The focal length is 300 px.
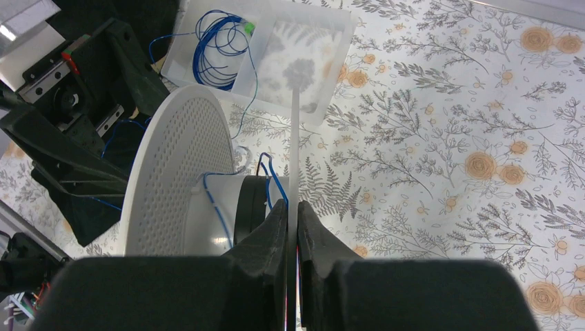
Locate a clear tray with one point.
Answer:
[324, 41]

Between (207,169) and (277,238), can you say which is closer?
(277,238)

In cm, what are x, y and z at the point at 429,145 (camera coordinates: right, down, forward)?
(19.9, -3.5, 44.1)

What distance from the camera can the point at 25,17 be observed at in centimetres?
19.5

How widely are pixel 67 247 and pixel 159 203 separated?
1.951 ft

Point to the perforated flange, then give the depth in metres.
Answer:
(183, 172), 0.160 metres

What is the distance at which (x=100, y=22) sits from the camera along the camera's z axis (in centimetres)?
44.3

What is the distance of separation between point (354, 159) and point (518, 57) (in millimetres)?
278

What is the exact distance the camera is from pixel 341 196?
46.0cm

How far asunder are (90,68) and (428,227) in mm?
440

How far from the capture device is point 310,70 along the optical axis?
507mm

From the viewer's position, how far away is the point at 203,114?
0.184m

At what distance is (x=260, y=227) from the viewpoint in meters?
0.104

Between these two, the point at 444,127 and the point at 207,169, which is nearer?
the point at 207,169

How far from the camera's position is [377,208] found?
0.444m

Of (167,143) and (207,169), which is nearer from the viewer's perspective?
(167,143)

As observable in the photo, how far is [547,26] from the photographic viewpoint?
428mm

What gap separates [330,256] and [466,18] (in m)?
0.524

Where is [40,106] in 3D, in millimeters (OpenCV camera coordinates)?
(-203, -50, 234)
